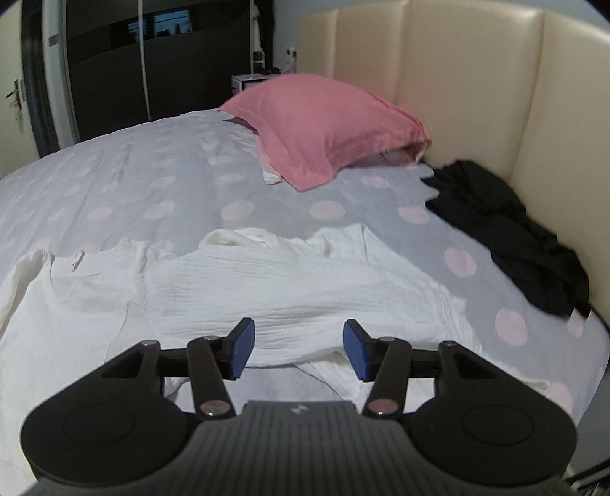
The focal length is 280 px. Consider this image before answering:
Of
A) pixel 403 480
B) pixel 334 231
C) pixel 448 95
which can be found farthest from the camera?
pixel 448 95

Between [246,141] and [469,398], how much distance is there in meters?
0.912

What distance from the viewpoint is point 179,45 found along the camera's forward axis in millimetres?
1562

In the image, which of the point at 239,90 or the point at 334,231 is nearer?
the point at 334,231

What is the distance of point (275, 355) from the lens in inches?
12.00

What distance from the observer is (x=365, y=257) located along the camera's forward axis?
0.419m

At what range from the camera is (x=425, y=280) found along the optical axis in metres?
0.380

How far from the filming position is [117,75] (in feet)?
4.931

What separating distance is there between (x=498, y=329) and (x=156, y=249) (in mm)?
541

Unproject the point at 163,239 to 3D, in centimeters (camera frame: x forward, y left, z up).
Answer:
(46.1, 23.5, 3.4)

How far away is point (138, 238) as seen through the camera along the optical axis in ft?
1.517

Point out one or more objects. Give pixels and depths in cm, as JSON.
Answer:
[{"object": "bed", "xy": [126, 179], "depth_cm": 65.3}, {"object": "headboard", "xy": [477, 76], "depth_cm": 47.2}]

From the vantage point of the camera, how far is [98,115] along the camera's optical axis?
5.324ft

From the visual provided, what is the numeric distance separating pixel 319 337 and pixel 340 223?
259 millimetres

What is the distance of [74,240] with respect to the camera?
45.7 cm

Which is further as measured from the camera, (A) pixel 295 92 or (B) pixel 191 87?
(B) pixel 191 87

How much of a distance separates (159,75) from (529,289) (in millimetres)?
2392

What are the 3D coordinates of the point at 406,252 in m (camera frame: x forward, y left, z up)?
(0.447, -0.175, 0.011)
